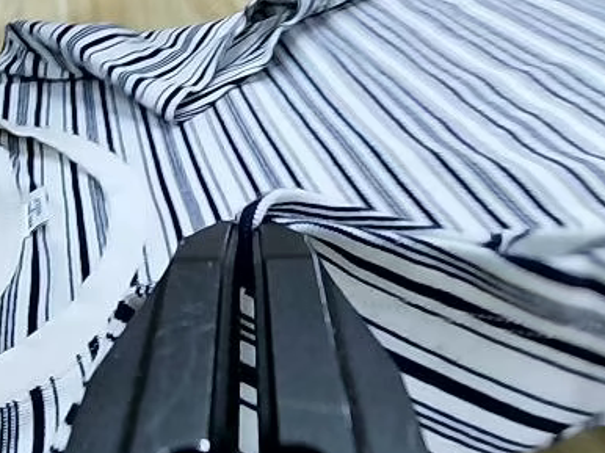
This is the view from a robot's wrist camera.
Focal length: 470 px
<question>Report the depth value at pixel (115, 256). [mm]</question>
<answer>~177 millimetres</answer>
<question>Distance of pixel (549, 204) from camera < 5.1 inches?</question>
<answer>no</answer>
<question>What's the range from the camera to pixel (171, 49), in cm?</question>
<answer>~26.7 centimetres</answer>
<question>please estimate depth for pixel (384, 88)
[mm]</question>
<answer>~239 millimetres</answer>
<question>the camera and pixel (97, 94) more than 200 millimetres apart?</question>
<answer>yes</answer>
